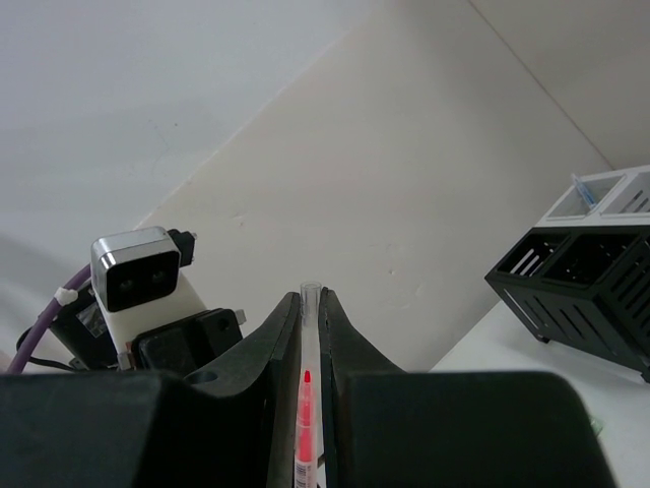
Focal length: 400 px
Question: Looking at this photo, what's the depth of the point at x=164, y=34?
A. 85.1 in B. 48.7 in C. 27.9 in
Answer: C

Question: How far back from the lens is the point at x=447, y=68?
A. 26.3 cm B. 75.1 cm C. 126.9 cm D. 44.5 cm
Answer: B

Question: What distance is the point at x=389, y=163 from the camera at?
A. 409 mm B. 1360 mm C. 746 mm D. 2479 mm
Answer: C

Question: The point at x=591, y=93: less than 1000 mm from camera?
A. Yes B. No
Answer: A

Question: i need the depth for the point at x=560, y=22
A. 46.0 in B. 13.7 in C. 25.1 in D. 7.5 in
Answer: C

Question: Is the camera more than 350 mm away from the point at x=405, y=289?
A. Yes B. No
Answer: A

